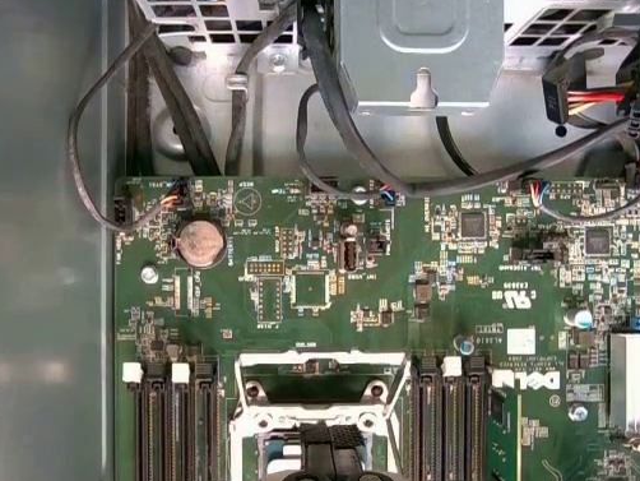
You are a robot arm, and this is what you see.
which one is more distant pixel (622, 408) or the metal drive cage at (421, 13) Pixel (622, 408) is further away.
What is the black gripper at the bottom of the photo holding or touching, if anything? Can't tell; its tip is at the white-framed socket area
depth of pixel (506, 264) 23.3 cm from the camera.
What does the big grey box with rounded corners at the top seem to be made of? Metal
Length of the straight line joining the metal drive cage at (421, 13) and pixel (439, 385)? 15.2 cm
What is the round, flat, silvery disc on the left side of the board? A coin cell battery
